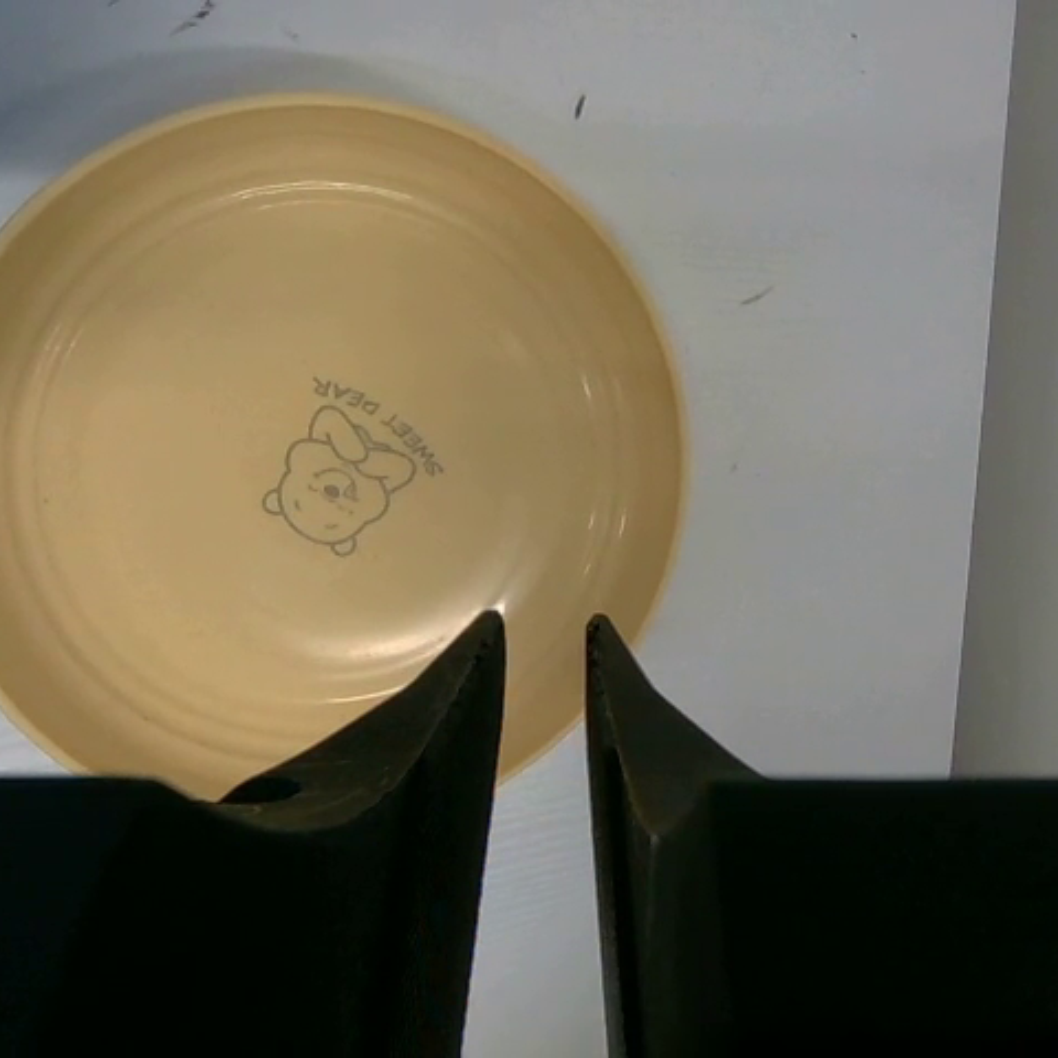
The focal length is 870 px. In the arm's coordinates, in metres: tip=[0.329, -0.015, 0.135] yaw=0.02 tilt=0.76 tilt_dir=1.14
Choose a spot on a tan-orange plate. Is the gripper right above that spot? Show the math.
Tan-orange plate: at (296, 422)
Where the gripper would land: (403, 511)
Error right in the picture ~ -0.029 m
Error up in the picture ~ 0.028 m
Picture right, in the arm's axes = (cos(yaw), sin(yaw)) = (cos(0.02), sin(0.02)) = (1.000, 0.020)
Picture up, in the arm's axes = (-sin(yaw), cos(yaw)) = (-0.020, 1.000)
Move = error right * picture right + error up * picture up = -0.029 * (1.000, 0.020) + 0.028 * (-0.020, 1.000) = (-0.030, 0.027) m
Target = tip + move = (0.329, -0.015) + (-0.030, 0.027) = (0.299, 0.012) m
Distance to move = sqrt((-0.030)**2 + 0.027**2) = 0.040 m
Lined up (within 0.02 m)? 0.040 >= 0.02, so no
